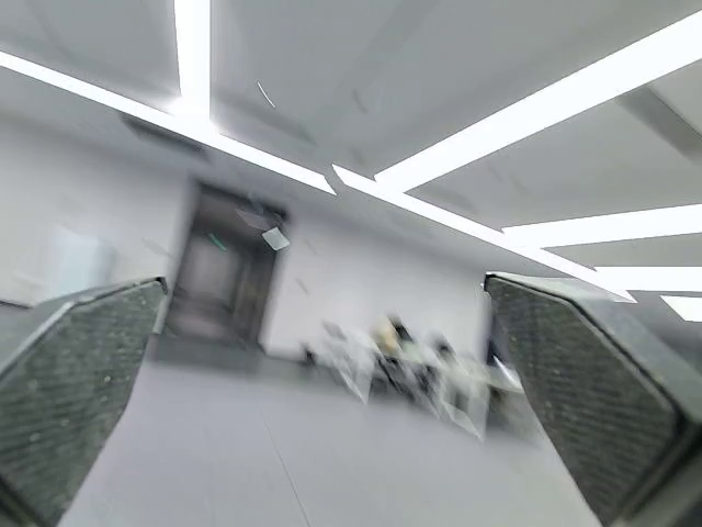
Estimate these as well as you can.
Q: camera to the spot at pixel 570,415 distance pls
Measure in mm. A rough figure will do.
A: The spot at pixel 570,415 sits about 62 mm away.
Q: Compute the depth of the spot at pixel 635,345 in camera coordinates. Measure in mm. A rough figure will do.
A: 53 mm, roughly.
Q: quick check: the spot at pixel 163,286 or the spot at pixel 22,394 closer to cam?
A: The spot at pixel 22,394, I think.
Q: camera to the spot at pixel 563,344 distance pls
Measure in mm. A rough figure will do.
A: Depth: 63 mm.
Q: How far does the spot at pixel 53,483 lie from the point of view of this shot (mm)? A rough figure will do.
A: Close to 55 mm.
